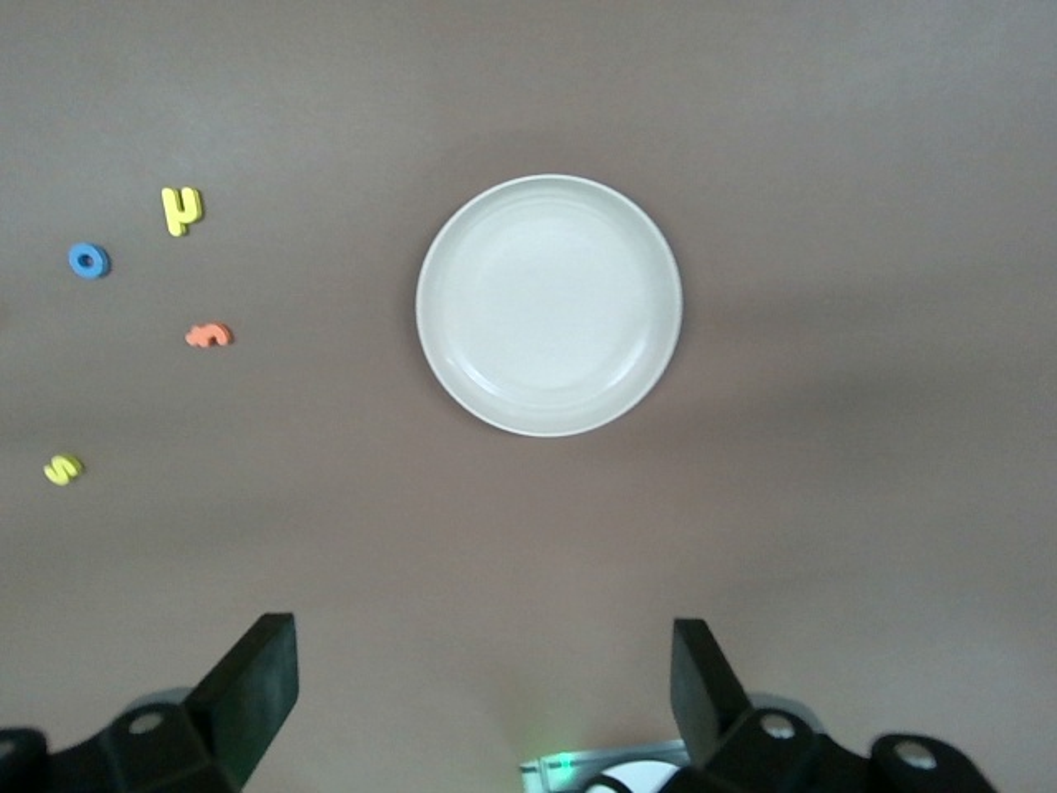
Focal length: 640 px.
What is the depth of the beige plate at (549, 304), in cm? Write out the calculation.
Actual span ≈ 20.1 cm
Opposite edges: (415, 306), (682, 306)
Span in the image = 682 - 415 = 267 px
Distance from the camera = focal length * actual span / span in the image = 640 * 20.1 / 267 = 48.2 cm
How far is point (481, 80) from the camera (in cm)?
45.2
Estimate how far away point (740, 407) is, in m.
0.53
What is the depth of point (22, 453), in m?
0.53
